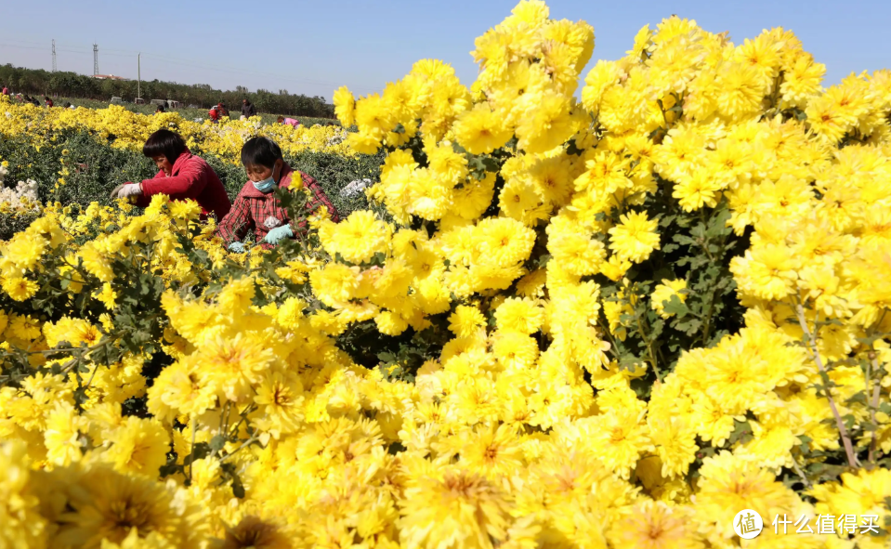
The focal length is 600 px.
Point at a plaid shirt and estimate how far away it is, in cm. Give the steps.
Pixel: (268, 208)
Edge pixels: (217, 228), (323, 192)
Size in pixels = √((323 - 217)² + (228 - 192)²) = 112 px
Actual size ≈ 50.6 cm
Distance = focal length × actual size / size in pixels = 600 × 50.6 / 112 = 271.1 cm
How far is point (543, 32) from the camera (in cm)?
133.4
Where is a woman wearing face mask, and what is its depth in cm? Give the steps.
Pixel: (265, 201)
Edge pixels: (240, 253), (281, 149)
Size in pixels = √((281 - 240)² + (253 - 149)²) = 112 px
Actual size ≈ 49.3 cm
Distance = focal length × actual size / size in pixels = 600 × 49.3 / 112 = 264.1 cm
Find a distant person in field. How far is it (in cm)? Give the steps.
Pixel: (177, 176)
Edge pixels: (142, 152), (231, 204)
Size in pixels = √((231 - 142)² + (204 - 152)²) = 103 px
Actual size ≈ 52.1 cm
Distance = focal length × actual size / size in pixels = 600 × 52.1 / 103 = 303.5 cm
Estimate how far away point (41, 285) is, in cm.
164.8
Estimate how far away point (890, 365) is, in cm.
107.3
